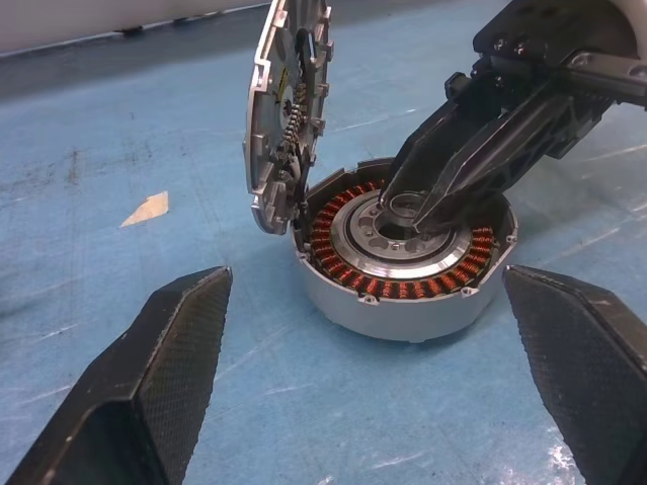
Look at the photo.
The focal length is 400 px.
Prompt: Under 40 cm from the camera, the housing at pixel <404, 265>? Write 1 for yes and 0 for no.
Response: 1

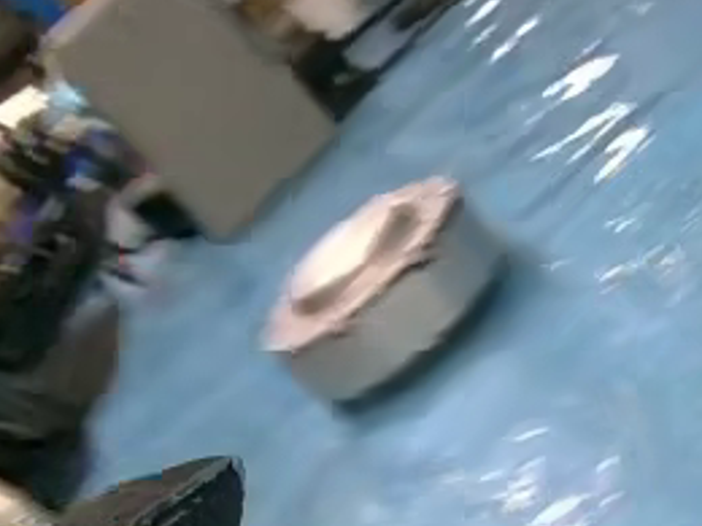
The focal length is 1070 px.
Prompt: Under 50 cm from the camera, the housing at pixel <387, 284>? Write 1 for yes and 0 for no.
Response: 1

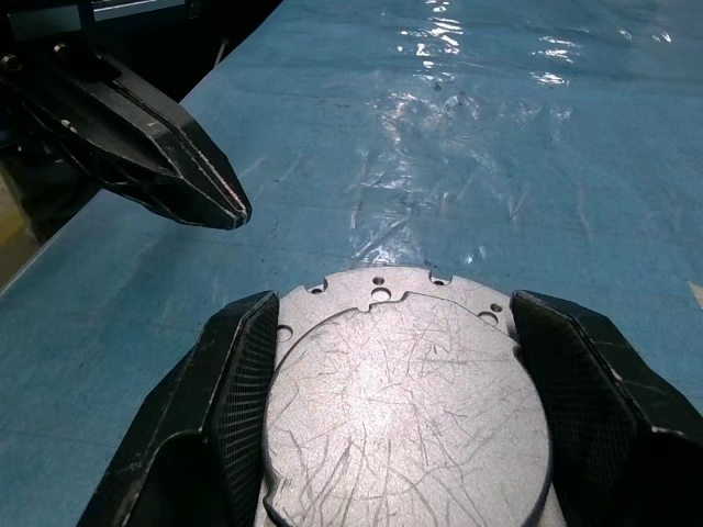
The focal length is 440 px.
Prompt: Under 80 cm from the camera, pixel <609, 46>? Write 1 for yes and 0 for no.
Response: 1

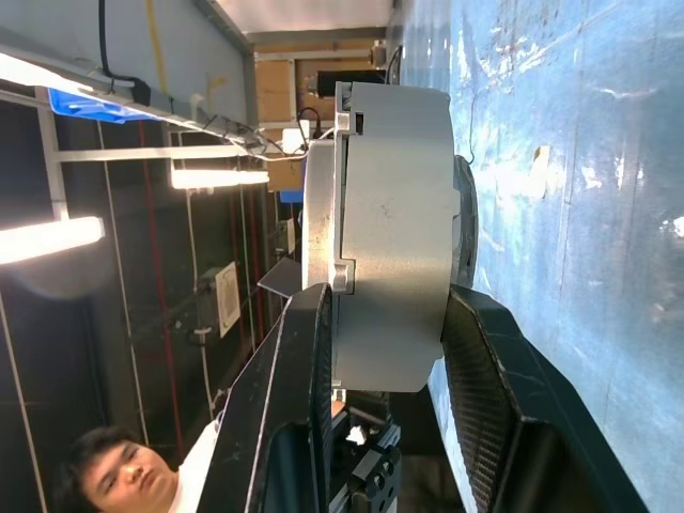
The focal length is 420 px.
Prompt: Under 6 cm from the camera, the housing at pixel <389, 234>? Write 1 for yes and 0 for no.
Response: 0

